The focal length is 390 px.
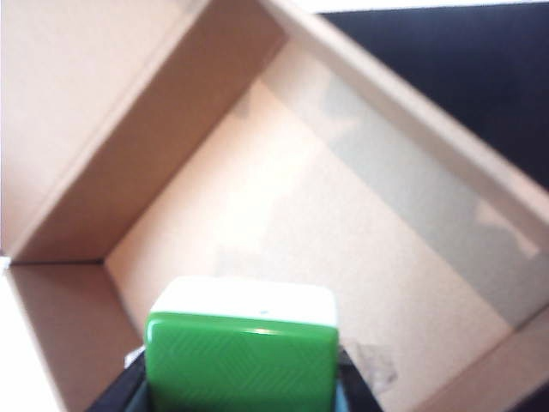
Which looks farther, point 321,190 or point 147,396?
point 321,190

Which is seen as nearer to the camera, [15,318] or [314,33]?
[314,33]

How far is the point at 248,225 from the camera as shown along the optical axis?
0.706 ft

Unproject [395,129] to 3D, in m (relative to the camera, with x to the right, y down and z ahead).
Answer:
(0.055, -0.037, 0.188)

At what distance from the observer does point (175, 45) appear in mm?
178

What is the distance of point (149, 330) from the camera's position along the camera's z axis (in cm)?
8.7

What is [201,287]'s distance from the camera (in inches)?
3.99

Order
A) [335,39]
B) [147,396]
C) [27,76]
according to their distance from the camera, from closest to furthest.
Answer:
1. [147,396]
2. [335,39]
3. [27,76]

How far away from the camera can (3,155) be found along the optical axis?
0.201 meters

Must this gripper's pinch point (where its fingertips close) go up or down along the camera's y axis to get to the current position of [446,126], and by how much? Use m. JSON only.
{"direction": "up", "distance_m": 0.063}

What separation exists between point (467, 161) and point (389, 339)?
0.089 m

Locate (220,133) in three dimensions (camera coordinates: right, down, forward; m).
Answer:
(-0.036, -0.044, 0.232)

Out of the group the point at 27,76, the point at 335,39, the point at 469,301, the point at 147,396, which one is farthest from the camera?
the point at 27,76

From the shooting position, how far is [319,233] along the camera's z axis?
0.197 metres

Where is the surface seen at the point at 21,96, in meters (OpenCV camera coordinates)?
(-0.129, -0.055, 0.193)

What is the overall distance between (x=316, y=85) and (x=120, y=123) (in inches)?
4.02

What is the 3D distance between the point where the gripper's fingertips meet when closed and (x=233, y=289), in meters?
0.018

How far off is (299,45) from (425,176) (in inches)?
3.93

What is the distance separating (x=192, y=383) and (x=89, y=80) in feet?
0.533

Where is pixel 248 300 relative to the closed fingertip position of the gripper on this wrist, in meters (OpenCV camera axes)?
(0.001, -0.015, 0.000)

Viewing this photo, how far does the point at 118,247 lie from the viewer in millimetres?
257

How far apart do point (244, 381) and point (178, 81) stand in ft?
0.494

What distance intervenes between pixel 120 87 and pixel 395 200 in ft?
0.472

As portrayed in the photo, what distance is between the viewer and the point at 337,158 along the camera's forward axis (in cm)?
19.9

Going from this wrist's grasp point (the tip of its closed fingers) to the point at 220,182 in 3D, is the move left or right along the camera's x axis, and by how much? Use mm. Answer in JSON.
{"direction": "left", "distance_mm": 27}

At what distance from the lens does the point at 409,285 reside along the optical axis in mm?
174

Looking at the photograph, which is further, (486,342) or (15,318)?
(15,318)
